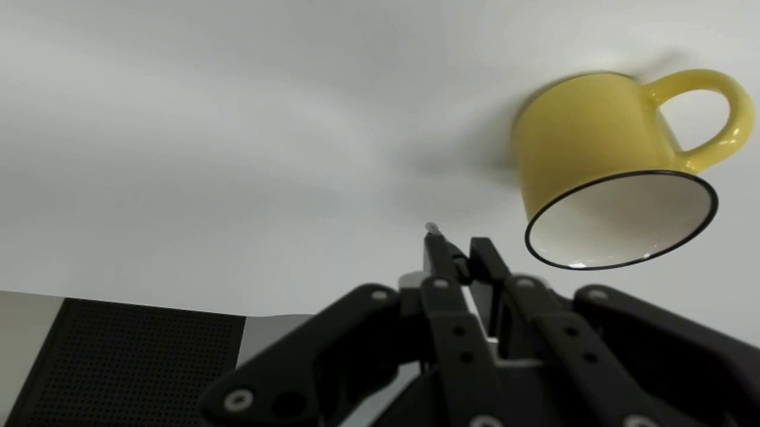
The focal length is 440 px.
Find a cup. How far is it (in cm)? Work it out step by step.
Pixel: (618, 199)
Edges: (626, 76), (648, 258)
Size in pixels = sqrt((648 - 626)^2 + (258 - 76)^2) = 183 px
Actual size: about 11.1 cm
Depth = focal length * actual size / size in pixels = 440 * 11.1 / 183 = 26.7 cm
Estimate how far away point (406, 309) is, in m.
0.124
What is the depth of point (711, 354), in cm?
9.6
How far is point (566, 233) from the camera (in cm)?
28.7
